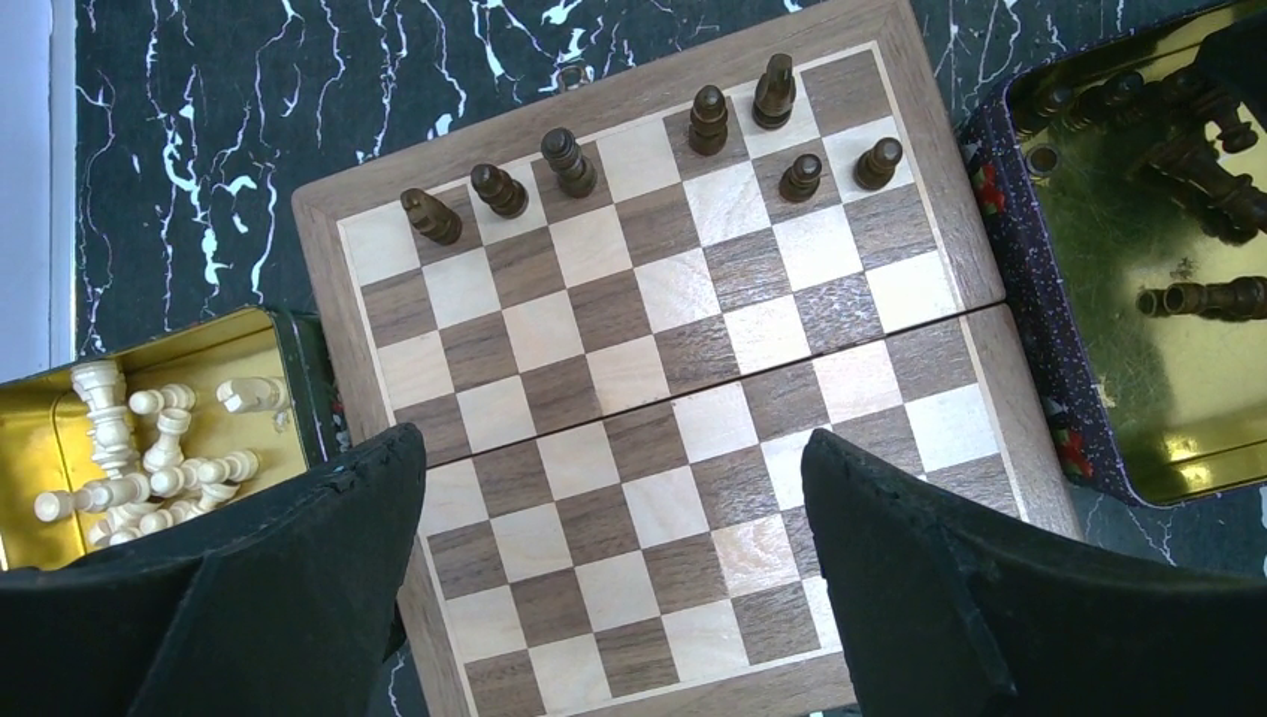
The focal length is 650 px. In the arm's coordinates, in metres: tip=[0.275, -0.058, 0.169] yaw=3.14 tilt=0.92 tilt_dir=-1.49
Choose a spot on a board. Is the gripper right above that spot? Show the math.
Board: at (680, 359)
Where the gripper would land: (649, 417)
Error right in the picture ≈ 0.013 m
Error up in the picture ≈ 0.025 m
Picture right, in the arm's axes = (cos(yaw), sin(yaw)) = (cos(3.14), sin(3.14)) = (-1.000, 0.002)
Picture up, in the arm's axes = (-sin(yaw), cos(yaw)) = (-0.002, -1.000)
Move = error right · picture right + error up · picture up = 0.013 · (-1.000, 0.002) + 0.025 · (-0.002, -1.000) = (-0.013, -0.025) m
New position = tip + move = (0.275, -0.058) + (-0.013, -0.025) = (0.262, -0.083) m
Length of the move = √((-0.013)² + (-0.025)²) = 0.028 m
Lined up (within 0.02 m)? 0.028 ≥ 0.02, so no
